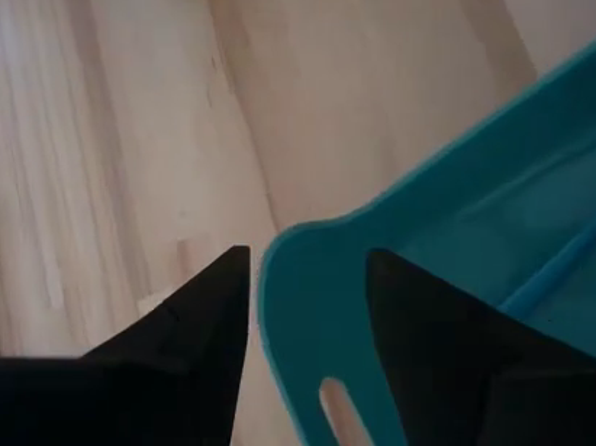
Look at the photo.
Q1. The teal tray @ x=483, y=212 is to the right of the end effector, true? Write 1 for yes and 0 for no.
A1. 1

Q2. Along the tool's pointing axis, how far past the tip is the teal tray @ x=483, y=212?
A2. 7.5cm

